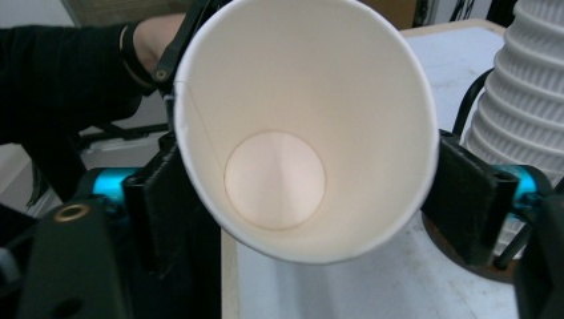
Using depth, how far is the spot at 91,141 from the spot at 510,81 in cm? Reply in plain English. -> The direct distance between the spot at 91,141 and the spot at 510,81 works out to 173.4 centimeters.
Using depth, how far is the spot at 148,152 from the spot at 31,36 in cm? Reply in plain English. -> The direct distance between the spot at 148,152 and the spot at 31,36 works out to 120.2 centimeters.
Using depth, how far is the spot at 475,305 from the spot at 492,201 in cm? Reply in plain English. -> The direct distance between the spot at 475,305 and the spot at 492,201 works out to 19.0 centimeters.
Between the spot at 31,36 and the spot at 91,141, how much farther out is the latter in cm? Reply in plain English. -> Behind the spot at 31,36, at a greater camera distance, sits the spot at 91,141, by 119.7 centimeters.
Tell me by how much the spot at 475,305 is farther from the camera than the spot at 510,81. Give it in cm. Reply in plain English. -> The depth of the spot at 475,305 exceeds that of the spot at 510,81 by 4.9 centimeters.
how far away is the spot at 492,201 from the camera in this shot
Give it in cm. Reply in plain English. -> The camera is separated from the spot at 492,201 by 6.9 centimeters.
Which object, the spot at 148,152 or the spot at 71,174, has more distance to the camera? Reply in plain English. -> Looking at the spot at 148,152 and the spot at 71,174, the one further back is the spot at 148,152.
